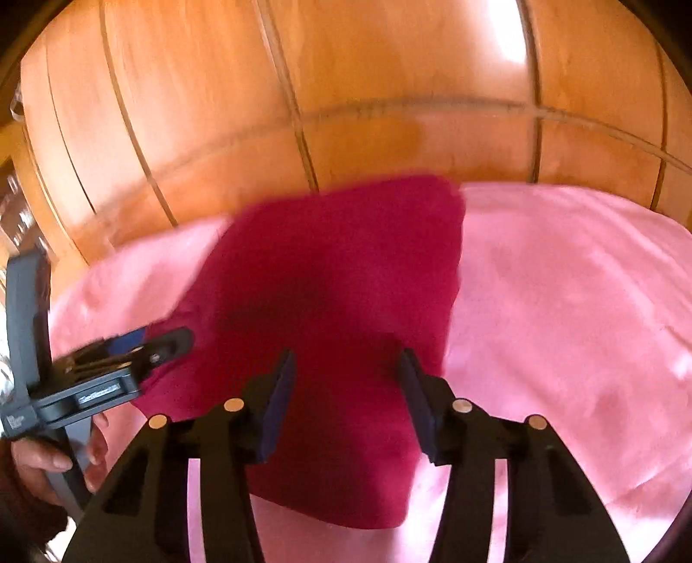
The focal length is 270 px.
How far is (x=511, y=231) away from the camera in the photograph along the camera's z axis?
0.237 metres

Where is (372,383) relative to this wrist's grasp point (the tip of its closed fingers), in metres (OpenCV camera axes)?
(0.013, 0.011, 0.000)

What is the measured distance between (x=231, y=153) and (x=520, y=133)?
460mm

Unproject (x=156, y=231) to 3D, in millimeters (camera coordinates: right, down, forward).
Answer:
(-459, -142, 524)

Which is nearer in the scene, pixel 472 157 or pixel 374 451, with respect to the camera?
pixel 374 451

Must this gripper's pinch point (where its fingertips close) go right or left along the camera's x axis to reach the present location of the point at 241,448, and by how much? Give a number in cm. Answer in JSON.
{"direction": "left", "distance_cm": 3.1}

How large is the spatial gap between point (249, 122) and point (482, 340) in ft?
1.383

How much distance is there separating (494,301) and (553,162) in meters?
0.324

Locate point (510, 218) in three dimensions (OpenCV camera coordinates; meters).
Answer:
(0.187, -0.080, 0.251)

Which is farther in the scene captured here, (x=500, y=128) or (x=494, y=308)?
(x=500, y=128)

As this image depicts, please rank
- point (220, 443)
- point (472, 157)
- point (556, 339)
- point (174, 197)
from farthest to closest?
point (174, 197), point (472, 157), point (556, 339), point (220, 443)

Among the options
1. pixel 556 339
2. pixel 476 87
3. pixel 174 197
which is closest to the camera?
pixel 556 339

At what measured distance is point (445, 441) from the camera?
0.066 metres

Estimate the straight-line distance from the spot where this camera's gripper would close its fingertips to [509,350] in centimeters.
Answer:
10.8

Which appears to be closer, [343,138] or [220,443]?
[220,443]

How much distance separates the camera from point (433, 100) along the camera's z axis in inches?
11.10

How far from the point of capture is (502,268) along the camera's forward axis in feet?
0.658

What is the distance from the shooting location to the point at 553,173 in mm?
302

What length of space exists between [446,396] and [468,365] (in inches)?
3.03

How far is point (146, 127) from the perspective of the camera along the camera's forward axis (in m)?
0.330

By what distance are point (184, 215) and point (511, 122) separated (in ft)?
2.056

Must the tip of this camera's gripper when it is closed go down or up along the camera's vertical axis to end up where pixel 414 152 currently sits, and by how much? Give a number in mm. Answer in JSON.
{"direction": "up", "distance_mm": 239}

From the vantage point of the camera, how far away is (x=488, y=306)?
0.572 feet

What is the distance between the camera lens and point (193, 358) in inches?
5.87

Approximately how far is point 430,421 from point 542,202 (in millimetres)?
337

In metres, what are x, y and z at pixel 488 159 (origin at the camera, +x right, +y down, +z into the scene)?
(0.216, -0.196, 0.326)

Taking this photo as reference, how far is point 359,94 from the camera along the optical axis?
29.5 centimetres
